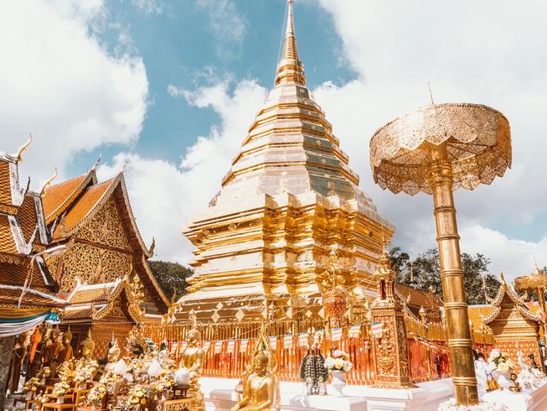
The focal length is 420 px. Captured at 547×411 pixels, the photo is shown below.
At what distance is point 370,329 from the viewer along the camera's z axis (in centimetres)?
591

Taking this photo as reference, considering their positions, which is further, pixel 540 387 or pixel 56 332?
pixel 56 332

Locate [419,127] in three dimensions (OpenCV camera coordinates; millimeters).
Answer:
(1561, -839, 4501)

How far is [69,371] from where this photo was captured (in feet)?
22.8

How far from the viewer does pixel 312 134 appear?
13808mm

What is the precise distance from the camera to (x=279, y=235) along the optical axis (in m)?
10.8

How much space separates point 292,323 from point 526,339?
8.75 meters

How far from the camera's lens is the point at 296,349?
6552 mm

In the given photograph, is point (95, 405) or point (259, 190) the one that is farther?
point (259, 190)

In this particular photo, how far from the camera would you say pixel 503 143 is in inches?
194

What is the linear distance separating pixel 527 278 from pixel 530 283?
254 millimetres

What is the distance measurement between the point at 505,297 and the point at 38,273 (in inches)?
487

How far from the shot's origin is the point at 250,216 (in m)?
10.9

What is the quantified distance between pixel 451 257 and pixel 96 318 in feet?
31.3

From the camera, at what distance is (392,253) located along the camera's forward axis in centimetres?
3951

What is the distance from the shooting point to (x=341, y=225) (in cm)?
1109

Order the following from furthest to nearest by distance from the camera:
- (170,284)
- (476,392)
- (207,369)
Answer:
1. (170,284)
2. (207,369)
3. (476,392)

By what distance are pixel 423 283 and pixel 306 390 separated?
39028 millimetres

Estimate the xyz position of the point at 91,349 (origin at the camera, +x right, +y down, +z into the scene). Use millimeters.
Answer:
(-4297, 3399, 10150)

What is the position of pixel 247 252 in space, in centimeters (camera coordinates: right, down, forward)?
(-65, 120, 1078)

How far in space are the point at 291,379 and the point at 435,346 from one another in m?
2.53

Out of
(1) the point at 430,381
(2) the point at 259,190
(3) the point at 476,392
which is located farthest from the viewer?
(2) the point at 259,190

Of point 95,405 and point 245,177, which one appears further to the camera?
point 245,177
